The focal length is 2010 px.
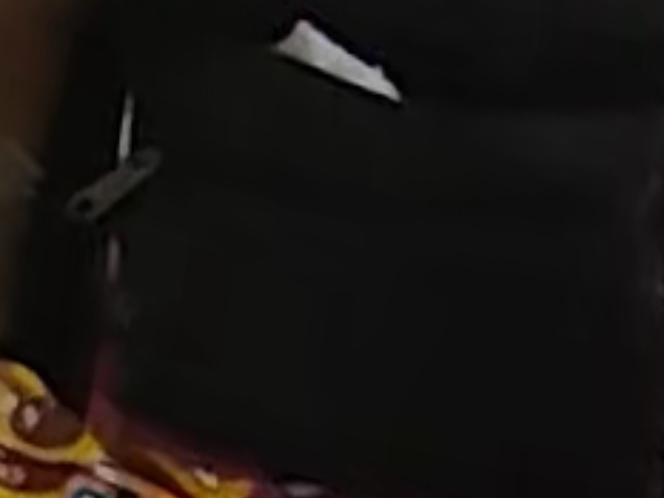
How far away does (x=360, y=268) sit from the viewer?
0.602m

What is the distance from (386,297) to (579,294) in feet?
0.242

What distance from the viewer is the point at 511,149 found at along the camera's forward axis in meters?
0.560

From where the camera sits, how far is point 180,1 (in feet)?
1.931

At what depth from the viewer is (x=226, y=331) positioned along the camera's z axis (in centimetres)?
66.2

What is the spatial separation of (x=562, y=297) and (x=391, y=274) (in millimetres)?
60

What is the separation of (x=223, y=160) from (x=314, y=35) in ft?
0.162

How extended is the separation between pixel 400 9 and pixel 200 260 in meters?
0.127

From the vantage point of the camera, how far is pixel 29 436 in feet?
1.942

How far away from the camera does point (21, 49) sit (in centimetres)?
62.9

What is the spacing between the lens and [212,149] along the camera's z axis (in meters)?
0.598

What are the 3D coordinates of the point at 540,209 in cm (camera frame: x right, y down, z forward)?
(5.8, -1.1, 56.0)

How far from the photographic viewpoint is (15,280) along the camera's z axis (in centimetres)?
67.8

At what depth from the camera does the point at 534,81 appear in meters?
0.552

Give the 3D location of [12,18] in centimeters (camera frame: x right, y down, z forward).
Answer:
(-9.9, -7.2, 62.8)

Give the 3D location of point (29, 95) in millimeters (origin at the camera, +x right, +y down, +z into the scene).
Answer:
(-95, -48, 632)
